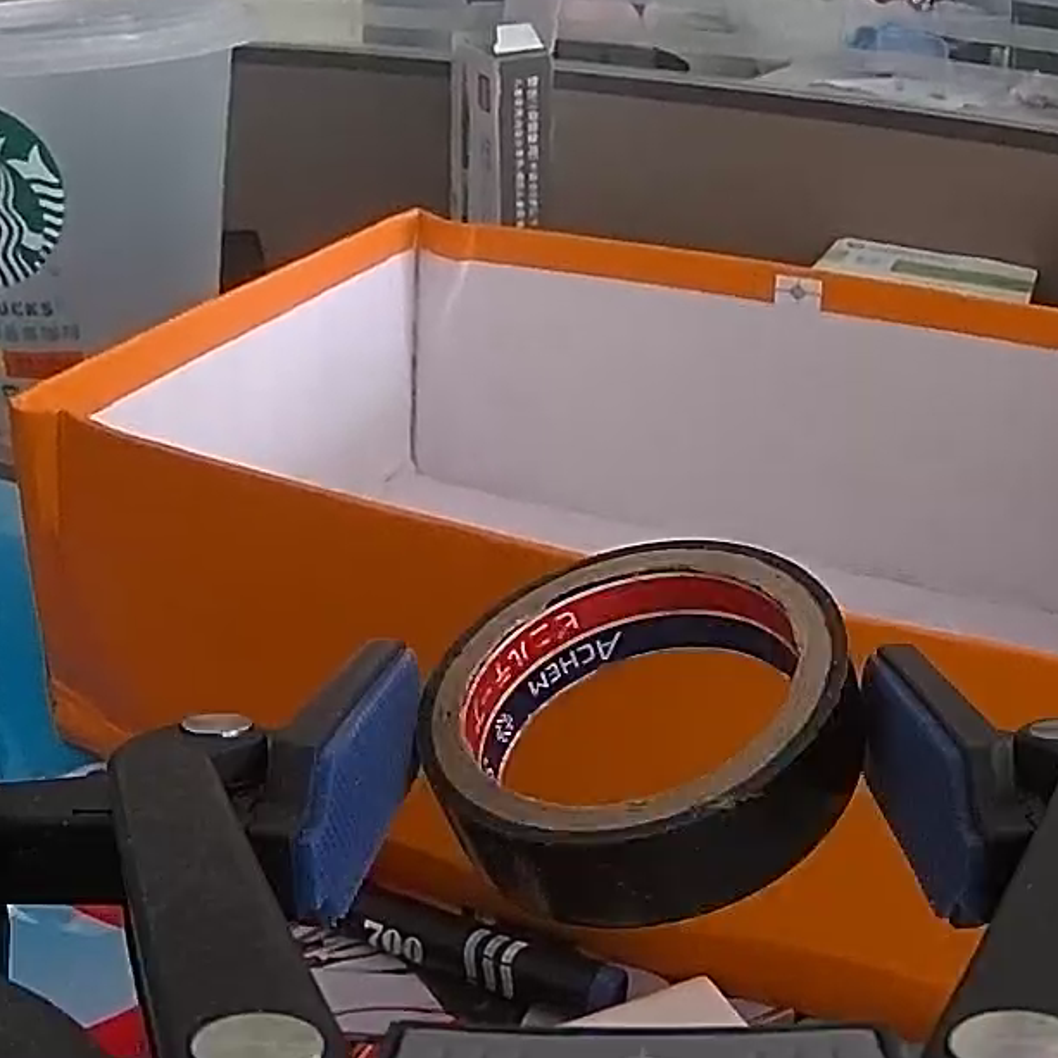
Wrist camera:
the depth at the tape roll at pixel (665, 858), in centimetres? 11.9 cm
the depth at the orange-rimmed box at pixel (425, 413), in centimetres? 47.0 cm
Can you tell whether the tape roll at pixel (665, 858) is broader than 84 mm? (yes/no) No
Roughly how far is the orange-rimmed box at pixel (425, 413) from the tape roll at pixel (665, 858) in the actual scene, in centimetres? 36.1 cm
